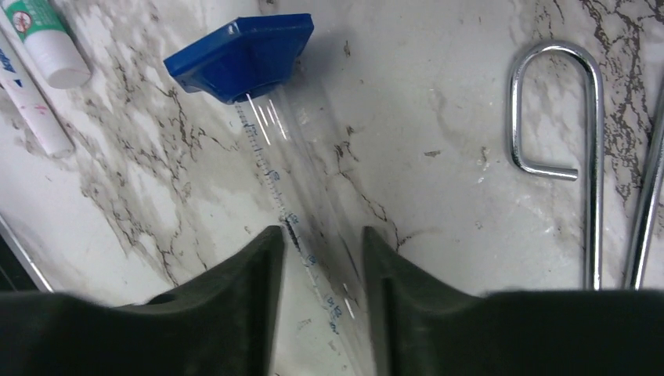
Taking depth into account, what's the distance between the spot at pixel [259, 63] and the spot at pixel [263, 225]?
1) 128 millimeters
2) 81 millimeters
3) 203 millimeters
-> 2) 81 millimeters
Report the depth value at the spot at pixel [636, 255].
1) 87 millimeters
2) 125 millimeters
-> 2) 125 millimeters
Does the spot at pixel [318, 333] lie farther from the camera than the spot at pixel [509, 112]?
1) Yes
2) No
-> 1) Yes
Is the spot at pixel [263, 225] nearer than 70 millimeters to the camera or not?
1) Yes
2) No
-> 2) No
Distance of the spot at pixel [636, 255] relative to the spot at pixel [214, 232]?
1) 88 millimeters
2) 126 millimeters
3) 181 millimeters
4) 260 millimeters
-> 3) 181 millimeters
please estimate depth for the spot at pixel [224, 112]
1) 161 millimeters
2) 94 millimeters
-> 1) 161 millimeters
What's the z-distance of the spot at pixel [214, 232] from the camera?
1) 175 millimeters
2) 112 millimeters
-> 1) 175 millimeters
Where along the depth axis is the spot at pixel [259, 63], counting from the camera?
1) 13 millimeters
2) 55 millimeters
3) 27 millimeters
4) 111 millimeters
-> 4) 111 millimeters
